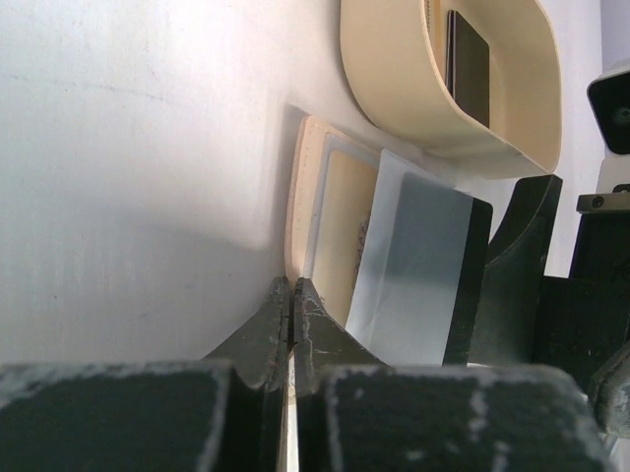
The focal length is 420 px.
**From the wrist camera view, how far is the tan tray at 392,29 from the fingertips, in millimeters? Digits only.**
104

